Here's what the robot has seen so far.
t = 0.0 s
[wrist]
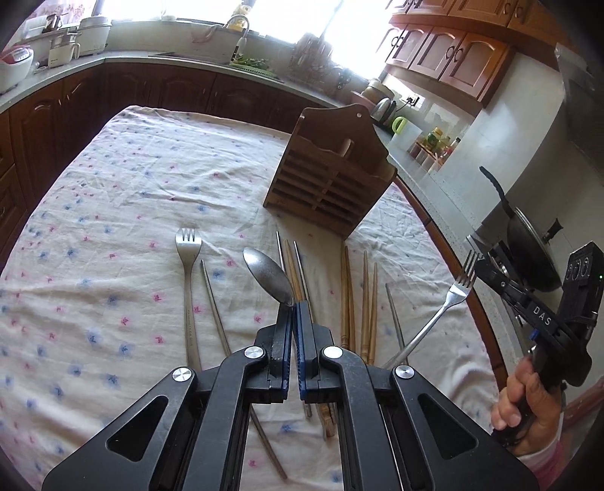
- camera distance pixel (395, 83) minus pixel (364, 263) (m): 1.109
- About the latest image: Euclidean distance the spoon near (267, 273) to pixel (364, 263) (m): 0.249
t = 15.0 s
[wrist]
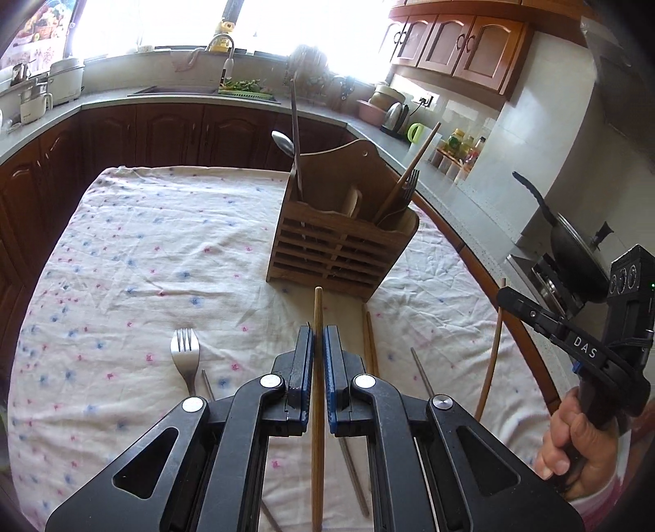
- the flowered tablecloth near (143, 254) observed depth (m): 0.272
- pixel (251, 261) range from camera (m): 0.325
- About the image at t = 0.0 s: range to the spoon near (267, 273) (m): 0.123
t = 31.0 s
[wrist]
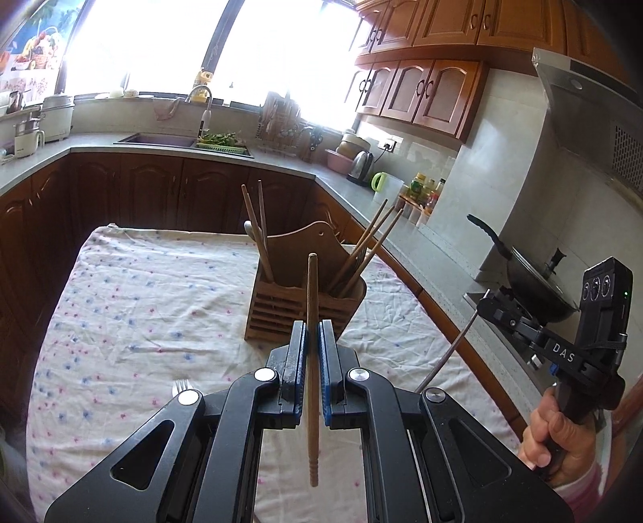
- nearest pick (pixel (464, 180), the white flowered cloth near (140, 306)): white flowered cloth near (140, 306)
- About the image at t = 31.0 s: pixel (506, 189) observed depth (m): 0.647
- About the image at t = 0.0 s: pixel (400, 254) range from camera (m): 0.405
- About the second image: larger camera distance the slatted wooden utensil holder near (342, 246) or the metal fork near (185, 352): slatted wooden utensil holder
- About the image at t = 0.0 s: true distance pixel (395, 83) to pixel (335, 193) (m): 1.910
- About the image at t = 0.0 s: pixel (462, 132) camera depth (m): 0.918
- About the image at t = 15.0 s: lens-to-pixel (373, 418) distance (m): 0.061
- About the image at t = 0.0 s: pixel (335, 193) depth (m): 0.308
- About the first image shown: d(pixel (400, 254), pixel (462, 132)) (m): 1.130
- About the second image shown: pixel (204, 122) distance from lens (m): 0.958
